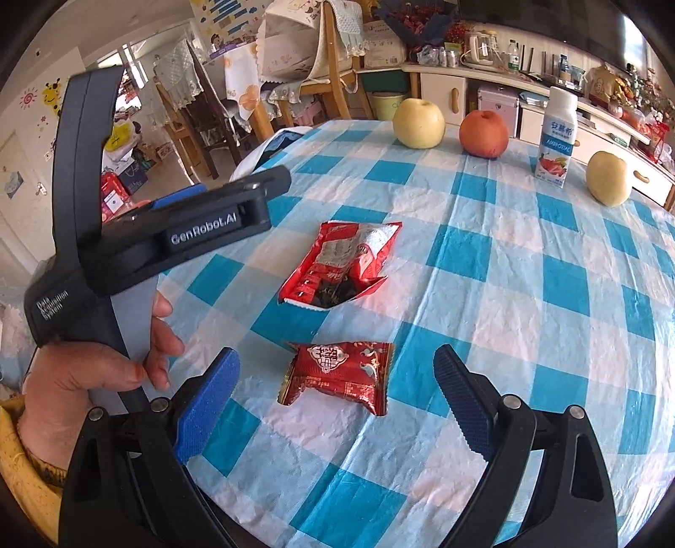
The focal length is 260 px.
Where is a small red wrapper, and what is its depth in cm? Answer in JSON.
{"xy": [340, 373], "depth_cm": 14.8}
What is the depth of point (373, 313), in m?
0.20
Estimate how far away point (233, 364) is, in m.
0.10
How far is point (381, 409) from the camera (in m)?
0.14
